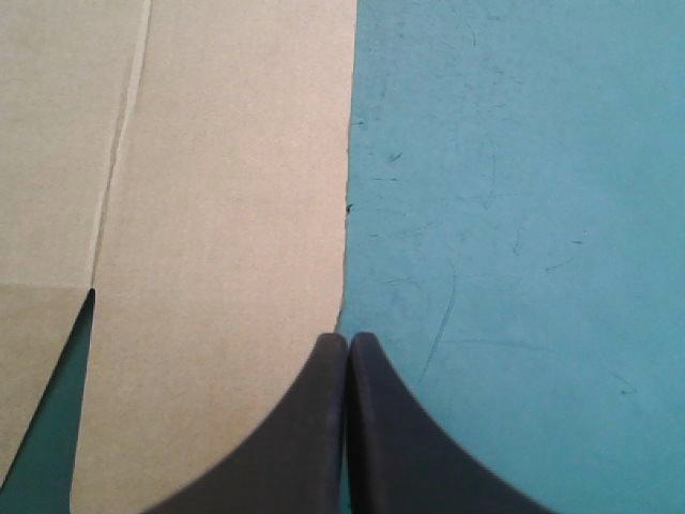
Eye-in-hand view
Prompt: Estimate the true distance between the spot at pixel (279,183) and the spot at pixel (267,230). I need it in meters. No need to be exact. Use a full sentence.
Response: The distance of the spot at pixel (279,183) from the spot at pixel (267,230) is about 0.02 meters.

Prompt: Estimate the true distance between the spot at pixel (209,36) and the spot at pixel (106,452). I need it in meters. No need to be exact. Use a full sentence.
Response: The distance of the spot at pixel (209,36) from the spot at pixel (106,452) is about 0.16 meters.

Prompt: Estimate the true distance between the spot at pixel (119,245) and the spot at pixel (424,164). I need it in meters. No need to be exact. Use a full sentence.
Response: The distance of the spot at pixel (119,245) from the spot at pixel (424,164) is about 0.13 meters.

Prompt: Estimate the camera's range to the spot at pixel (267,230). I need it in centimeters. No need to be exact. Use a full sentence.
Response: Looking through the camera, the spot at pixel (267,230) is about 20 centimeters away.

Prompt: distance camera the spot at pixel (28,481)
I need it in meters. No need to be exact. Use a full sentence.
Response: The camera sees the spot at pixel (28,481) at a depth of 0.18 meters.

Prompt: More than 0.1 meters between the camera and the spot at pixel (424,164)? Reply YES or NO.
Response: YES

